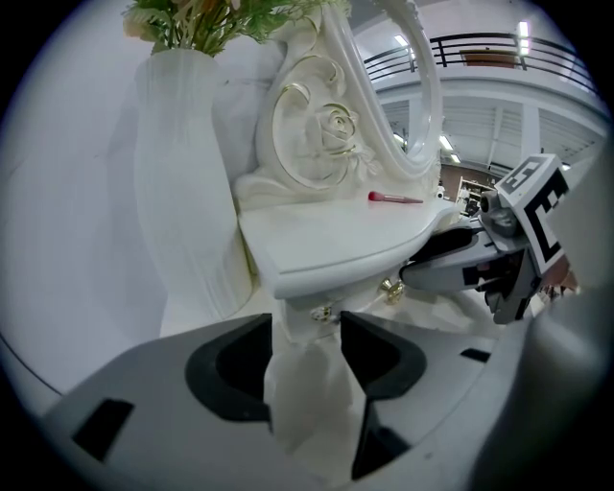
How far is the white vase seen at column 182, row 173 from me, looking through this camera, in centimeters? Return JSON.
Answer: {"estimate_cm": 7.8}
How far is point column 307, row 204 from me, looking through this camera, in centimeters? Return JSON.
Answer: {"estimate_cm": 18.1}
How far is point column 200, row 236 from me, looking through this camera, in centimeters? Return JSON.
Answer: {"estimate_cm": 10.1}
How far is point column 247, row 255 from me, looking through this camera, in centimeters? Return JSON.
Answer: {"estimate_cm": 15.9}
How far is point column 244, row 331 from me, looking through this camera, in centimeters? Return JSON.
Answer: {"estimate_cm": 6.3}
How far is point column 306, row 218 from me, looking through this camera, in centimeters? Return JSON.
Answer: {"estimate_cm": 13.0}
